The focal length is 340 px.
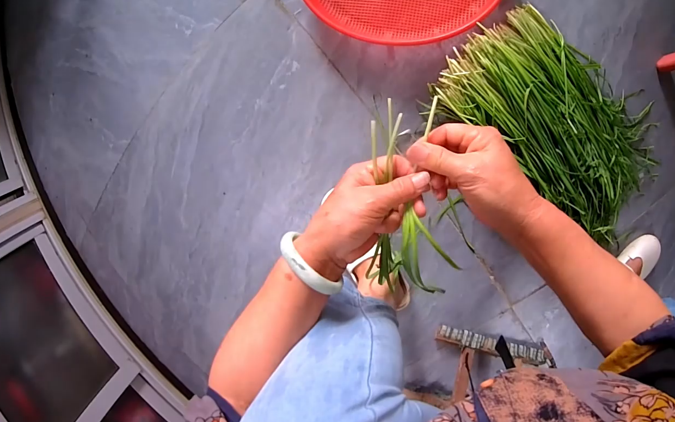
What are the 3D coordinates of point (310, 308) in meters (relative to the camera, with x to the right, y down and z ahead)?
(-0.028, 0.092, 0.310)

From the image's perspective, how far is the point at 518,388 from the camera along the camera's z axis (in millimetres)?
194

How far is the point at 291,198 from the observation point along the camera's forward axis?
611 mm

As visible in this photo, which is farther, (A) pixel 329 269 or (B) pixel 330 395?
(A) pixel 329 269

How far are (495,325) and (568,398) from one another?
46.9cm

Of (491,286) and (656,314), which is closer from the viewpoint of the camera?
(656,314)

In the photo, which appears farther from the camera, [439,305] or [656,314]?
[439,305]

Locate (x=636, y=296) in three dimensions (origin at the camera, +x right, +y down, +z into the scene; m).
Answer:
(0.264, 0.075, 0.203)

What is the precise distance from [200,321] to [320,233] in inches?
23.74

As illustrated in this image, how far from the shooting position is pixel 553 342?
22.99 inches

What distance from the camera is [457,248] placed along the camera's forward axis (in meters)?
0.576

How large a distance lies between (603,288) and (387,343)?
208 millimetres

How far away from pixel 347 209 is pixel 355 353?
4.87 inches

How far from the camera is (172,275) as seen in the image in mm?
728

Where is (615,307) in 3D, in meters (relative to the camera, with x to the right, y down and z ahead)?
(0.243, 0.085, 0.211)

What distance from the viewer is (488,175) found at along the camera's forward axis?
258mm

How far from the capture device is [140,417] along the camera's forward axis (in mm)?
679

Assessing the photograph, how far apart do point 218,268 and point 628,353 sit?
0.718m

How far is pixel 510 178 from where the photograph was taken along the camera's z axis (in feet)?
0.832

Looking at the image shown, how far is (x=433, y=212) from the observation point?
56.5cm

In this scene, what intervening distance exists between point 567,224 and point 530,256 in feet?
0.152
